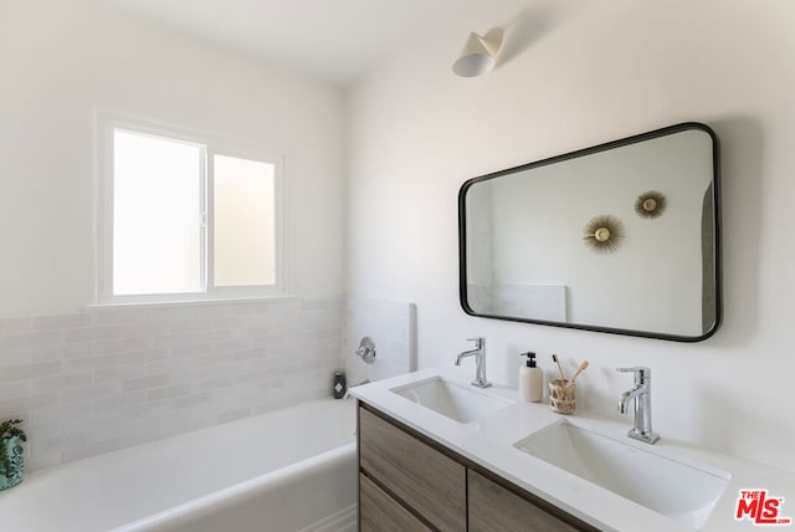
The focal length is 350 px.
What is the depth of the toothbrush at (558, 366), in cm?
137.3
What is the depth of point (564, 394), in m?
1.25
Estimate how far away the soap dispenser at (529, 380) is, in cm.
136.5
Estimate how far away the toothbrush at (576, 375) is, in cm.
126.0
